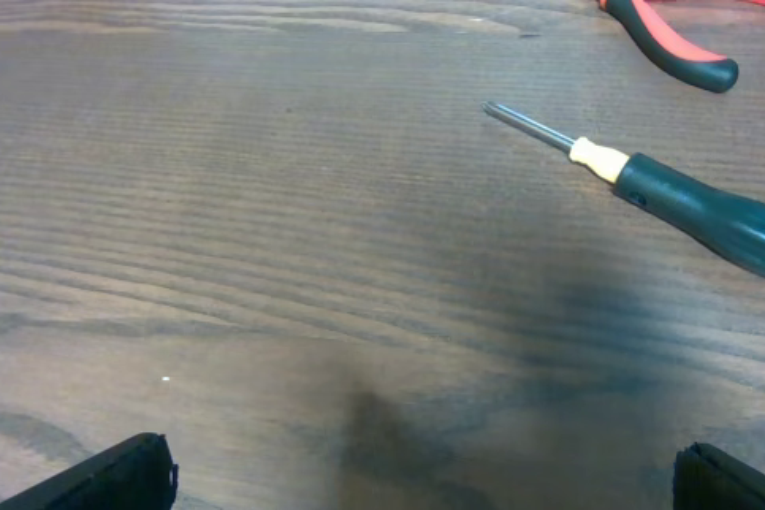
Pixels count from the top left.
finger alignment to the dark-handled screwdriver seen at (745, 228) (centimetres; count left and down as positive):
[-11, -1]
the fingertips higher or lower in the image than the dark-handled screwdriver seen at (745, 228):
lower
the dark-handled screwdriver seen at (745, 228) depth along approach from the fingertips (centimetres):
10
